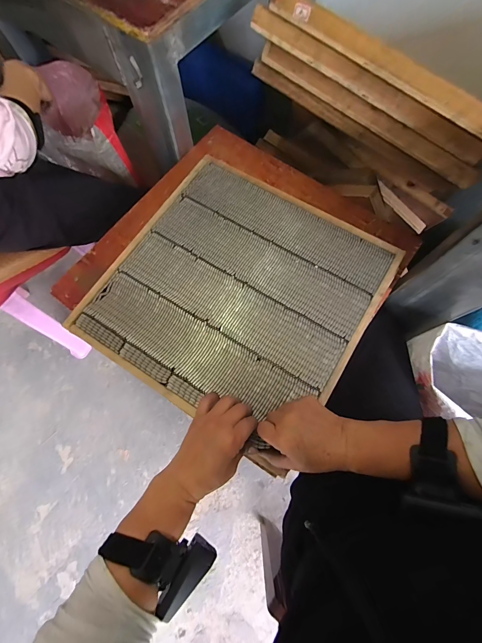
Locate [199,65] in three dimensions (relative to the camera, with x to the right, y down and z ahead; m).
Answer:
(-0.129, -0.795, 0.914)

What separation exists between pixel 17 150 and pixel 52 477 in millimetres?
918

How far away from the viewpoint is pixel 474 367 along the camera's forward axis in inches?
23.30

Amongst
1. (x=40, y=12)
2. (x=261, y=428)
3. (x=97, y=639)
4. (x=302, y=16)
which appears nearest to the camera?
(x=97, y=639)

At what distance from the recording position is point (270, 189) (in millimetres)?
526

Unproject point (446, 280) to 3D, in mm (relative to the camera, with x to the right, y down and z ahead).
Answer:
(302, -59, 423)

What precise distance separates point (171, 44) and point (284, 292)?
0.42 meters

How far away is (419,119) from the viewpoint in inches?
16.85

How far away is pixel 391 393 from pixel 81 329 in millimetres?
532

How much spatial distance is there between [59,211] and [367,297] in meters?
0.65

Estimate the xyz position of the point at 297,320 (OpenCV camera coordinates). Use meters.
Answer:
(0.088, -0.001, 0.449)

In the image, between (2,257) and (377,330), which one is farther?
(2,257)

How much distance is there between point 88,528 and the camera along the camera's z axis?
863 mm

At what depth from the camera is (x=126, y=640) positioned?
0.24 metres

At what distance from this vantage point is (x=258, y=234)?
0.50m

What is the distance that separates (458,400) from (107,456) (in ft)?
3.36

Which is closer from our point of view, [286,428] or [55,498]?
[286,428]

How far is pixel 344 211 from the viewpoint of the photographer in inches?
22.30

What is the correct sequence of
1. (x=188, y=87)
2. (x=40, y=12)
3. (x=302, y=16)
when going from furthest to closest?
(x=188, y=87), (x=40, y=12), (x=302, y=16)

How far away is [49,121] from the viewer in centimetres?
74.2

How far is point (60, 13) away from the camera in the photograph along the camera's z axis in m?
0.50

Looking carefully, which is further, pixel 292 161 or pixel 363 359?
pixel 292 161

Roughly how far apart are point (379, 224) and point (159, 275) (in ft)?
1.43
